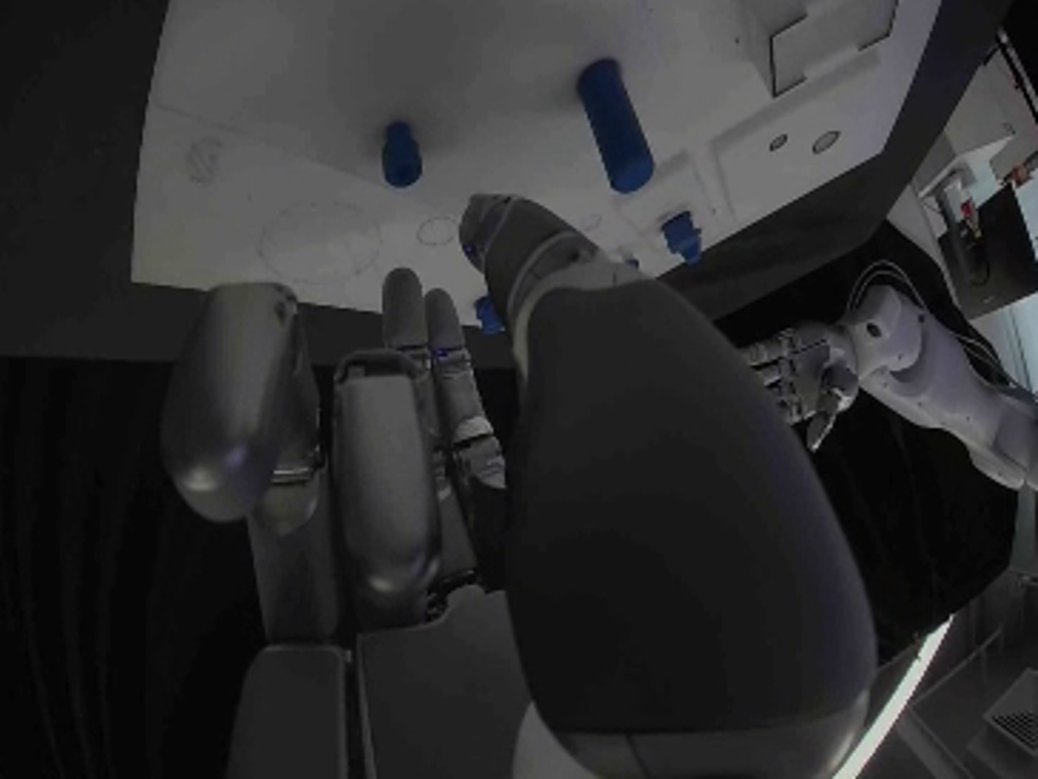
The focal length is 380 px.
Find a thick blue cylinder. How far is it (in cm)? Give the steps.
Pixel: (603, 89)
Edges: (593, 62), (638, 189)
Size in pixels = √((638 - 593)² + (189 - 62)²) = 135 px
Real size ≈ 4.0 cm
Distance from the camera = focal length · real size / size in pixels = 380 · 4.0 / 135 = 11.3 cm
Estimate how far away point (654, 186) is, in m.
0.220
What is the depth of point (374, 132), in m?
0.112
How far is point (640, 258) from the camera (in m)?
0.305
